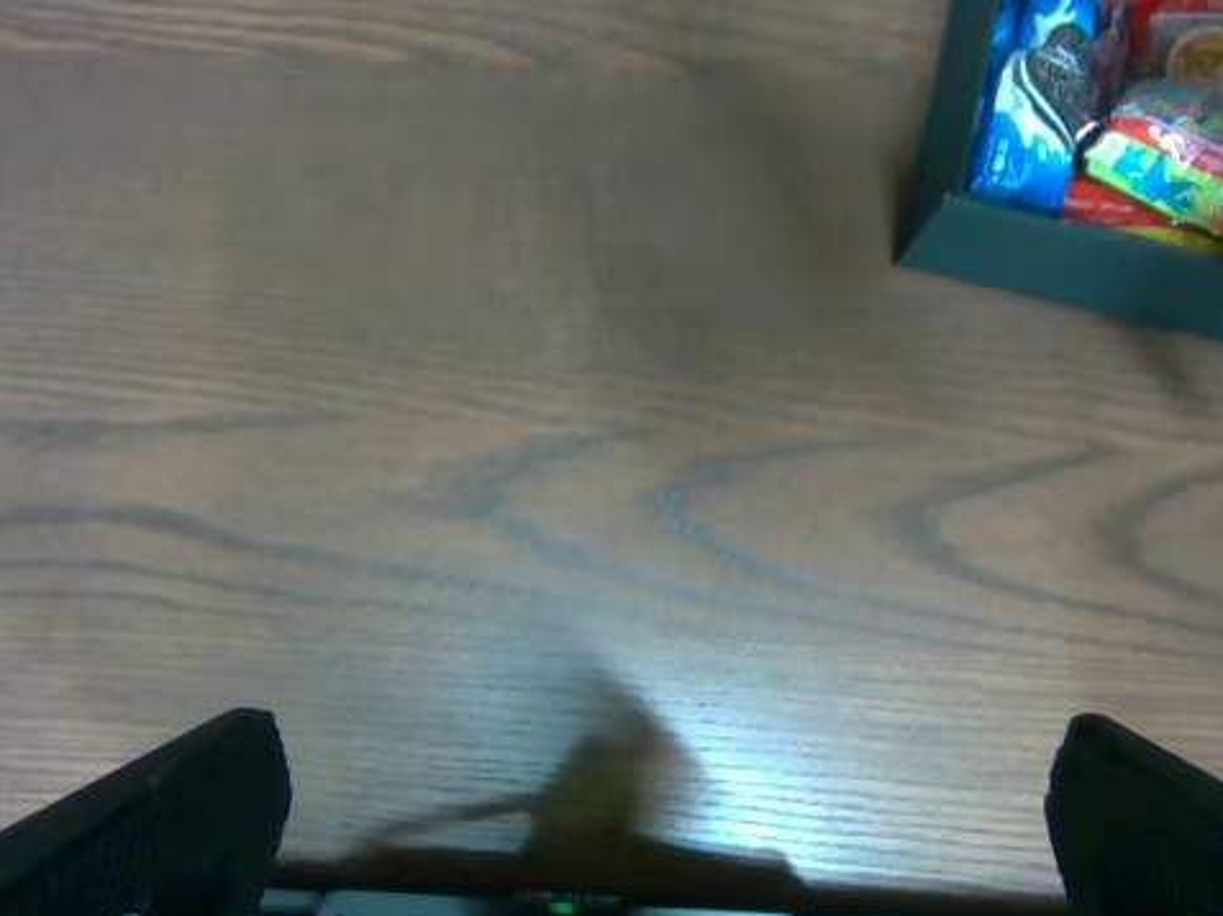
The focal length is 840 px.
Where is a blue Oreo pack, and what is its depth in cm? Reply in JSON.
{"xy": [1031, 116], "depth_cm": 31.4}
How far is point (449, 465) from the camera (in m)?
0.39
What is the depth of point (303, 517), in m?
0.39
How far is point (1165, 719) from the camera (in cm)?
37.2
